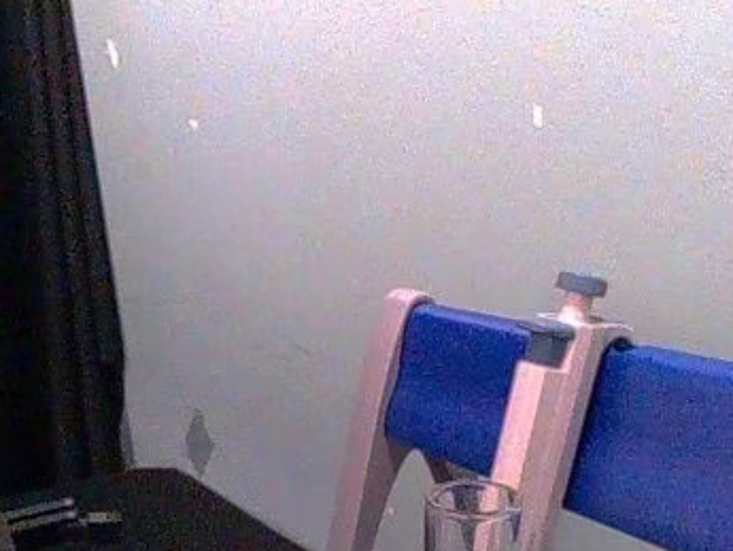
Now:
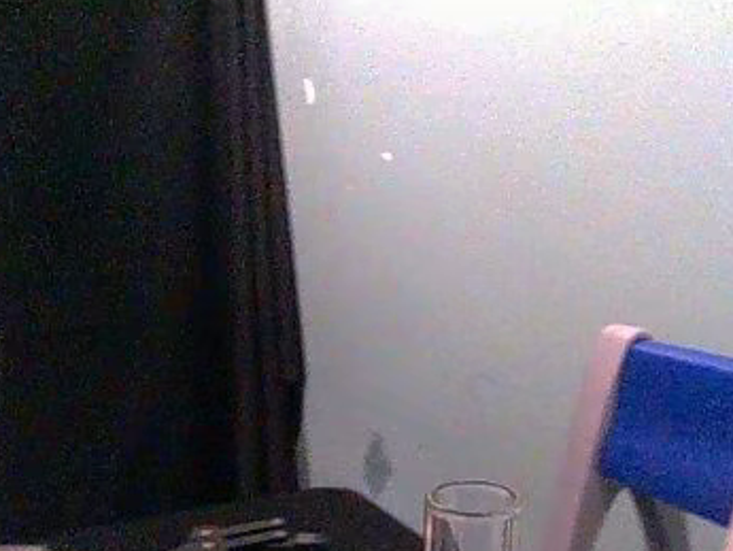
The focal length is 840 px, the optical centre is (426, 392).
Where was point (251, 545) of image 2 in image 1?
[38, 528]
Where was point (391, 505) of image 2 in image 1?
[216, 482]
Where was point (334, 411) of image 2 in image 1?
[156, 392]
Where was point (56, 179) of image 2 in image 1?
out of view
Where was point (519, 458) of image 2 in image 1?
[335, 429]
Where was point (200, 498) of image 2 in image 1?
[16, 489]
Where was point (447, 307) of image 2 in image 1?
[260, 280]
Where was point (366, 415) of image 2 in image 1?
[187, 394]
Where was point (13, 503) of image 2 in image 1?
out of view
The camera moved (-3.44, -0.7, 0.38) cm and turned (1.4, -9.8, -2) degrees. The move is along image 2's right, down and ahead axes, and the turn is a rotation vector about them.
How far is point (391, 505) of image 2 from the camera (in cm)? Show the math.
Same point in image 1: (216, 482)
Lens distortion: small
Without the rotation = (216, 482) rotated by (-1.4, 9.8, 2) degrees = (360, 495)
Shift in x = 360 - 391 = -31 px
Pixels from centre = 360 - 426 = -66 px
Depth = (focal length × move right - pixels from centre × move ahead) / shift = (840 × (-3.44) - (-66) × 0.38) / (-31) = (-2889.6 - (-25.08)) / (-31) = -2864.52 / (-31) = 92.4 cm
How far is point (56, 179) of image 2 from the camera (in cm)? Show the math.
Same point in image 1: out of view, so can't triangulate
Depth by eye ≈ 95.6 cm
